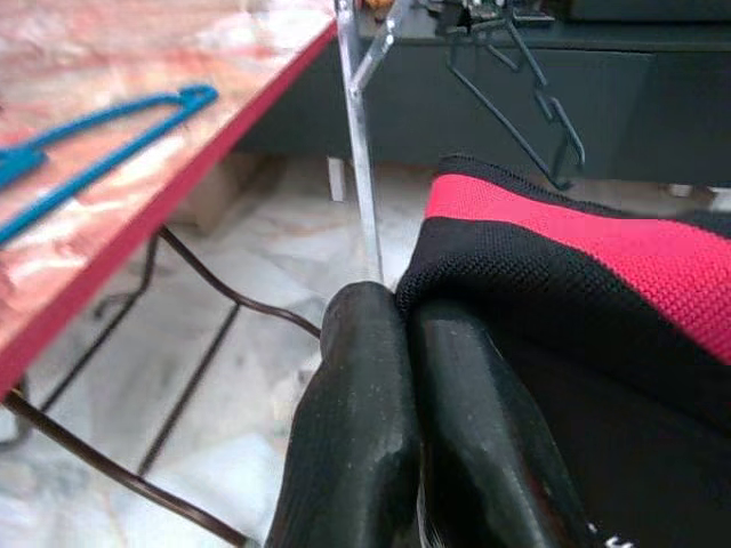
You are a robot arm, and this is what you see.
Prompt: Could you estimate how far the point at column 185, row 61 is from the camera in centimetres? Format: JSON
Response: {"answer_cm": 48.9}

Prompt: From the point at column 34, row 125, how far is the point at column 699, row 317 in centimetres? Format: JSON
Response: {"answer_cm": 45.7}

Prompt: Could you estimate how far the point at column 668, row 337 is from the camera in centimetres? Format: JSON
Response: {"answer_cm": 7.3}

Prompt: What's the depth of the point at column 47, row 300 in this frame in centimetres? Format: JSON
Response: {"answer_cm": 21.8}

